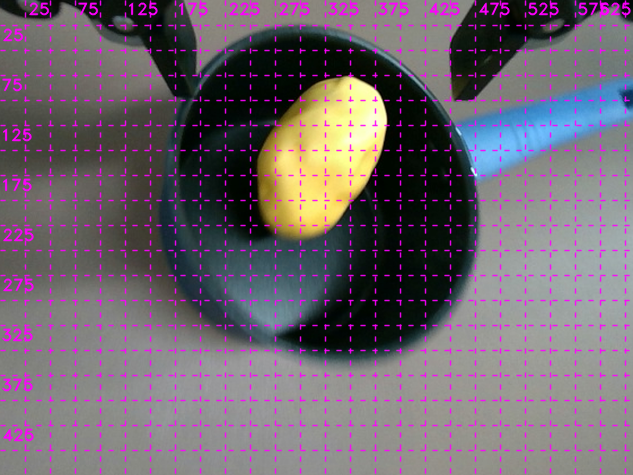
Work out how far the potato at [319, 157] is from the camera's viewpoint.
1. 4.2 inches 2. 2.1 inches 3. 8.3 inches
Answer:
3.
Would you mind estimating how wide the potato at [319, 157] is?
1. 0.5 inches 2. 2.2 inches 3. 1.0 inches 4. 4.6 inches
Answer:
2.
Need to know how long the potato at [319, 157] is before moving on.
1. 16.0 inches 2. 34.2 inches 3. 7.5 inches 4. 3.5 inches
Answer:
4.
